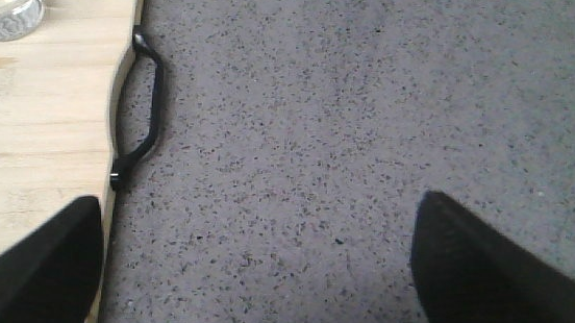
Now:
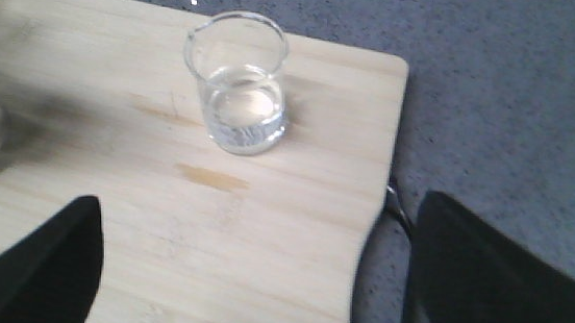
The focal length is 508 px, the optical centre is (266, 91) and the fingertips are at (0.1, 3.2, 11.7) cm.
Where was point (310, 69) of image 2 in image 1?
out of view
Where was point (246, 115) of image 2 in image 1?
out of view
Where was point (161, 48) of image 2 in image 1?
out of view
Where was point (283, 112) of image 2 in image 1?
[40, 0]
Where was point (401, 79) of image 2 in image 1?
out of view
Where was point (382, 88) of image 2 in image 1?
out of view
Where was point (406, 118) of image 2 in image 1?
out of view
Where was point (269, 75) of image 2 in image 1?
out of view
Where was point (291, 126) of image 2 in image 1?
[49, 10]
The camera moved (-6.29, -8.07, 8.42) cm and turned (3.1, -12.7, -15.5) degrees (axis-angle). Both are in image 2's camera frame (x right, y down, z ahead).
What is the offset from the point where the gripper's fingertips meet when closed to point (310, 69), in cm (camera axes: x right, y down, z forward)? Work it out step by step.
Match in image 1: out of view, so can't triangulate
Estimated depth ≈ 31.0 cm
Right of the camera = (x - centre x) · depth / focal length = (310 - 266) · 31.0 / 508 = 2.7 cm
Down from the camera = (y - centre y) · depth / focal length = (69 - 91) · 31.0 / 508 = -1.3 cm
From the fingertips = (right, down, depth) - fingertips = (2.7, -1.3, 31.0) - (0.1, 3.2, 11.7) = (2.6, -4.5, 19.3) cm
Between the fingers? no
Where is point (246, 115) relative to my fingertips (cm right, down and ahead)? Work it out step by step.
Match in image 1: out of view, so can't triangulate
Estimated depth ≈ 25.6 cm
Right of the camera = (x - centre x) · depth / focal length = (246 - 266) · 25.6 / 508 = -1.0 cm
Down from the camera = (y - centre y) · depth / focal length = (115 - 91) · 25.6 / 508 = 1.2 cm
From the fingertips = (right, down, depth) - fingertips = (-1.0, 1.2, 25.6) - (0.1, 3.2, 11.7) = (-1.1, -2.0, 13.9) cm
Between the fingers? no
